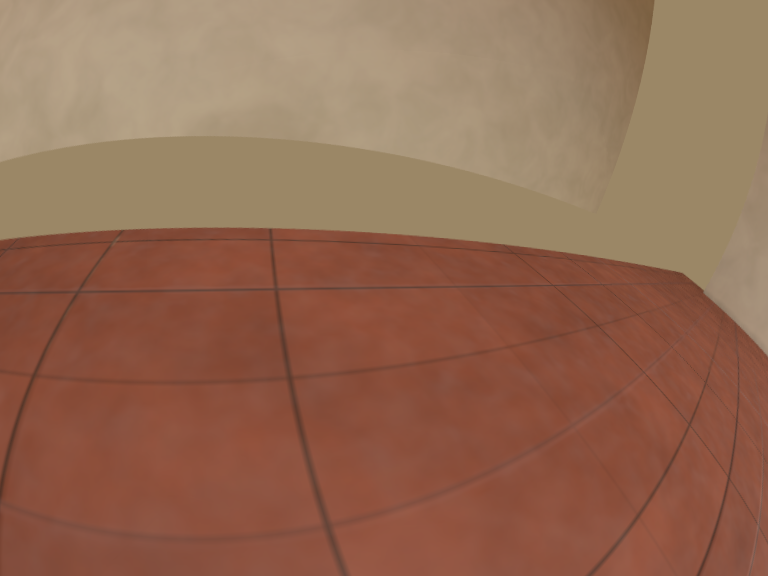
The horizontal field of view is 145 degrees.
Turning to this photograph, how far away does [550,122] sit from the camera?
2114 mm

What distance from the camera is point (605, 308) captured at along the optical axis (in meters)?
0.61

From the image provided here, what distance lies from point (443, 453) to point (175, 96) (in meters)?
1.96

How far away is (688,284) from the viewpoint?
1.61 metres

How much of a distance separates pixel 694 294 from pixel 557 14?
2462mm

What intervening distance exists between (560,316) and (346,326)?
0.42 meters

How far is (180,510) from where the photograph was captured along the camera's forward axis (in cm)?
14.0

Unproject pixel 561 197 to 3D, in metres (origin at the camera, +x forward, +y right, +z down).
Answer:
(2.690, 1.852, -0.944)

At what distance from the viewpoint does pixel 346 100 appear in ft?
5.16

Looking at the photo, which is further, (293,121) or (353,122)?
(353,122)

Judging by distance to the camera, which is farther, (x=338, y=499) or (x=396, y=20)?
(x=396, y=20)

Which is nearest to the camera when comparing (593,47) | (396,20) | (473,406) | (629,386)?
(473,406)

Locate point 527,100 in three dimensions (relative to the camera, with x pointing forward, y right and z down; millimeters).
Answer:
(1927, 1158, -1513)

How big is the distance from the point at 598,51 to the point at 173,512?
370.0cm

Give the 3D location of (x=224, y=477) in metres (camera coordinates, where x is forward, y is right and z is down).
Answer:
(0.175, -0.121, 0.143)

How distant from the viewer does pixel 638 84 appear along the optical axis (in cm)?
210.9

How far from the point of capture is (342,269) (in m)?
0.47

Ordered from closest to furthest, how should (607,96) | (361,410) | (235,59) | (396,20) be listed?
(361,410), (235,59), (396,20), (607,96)

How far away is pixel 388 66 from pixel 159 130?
1.42 meters

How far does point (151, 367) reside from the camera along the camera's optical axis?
230 mm

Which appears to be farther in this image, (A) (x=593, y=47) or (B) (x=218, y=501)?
(A) (x=593, y=47)

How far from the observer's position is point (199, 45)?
3.454ft

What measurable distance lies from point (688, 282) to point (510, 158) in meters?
2.01
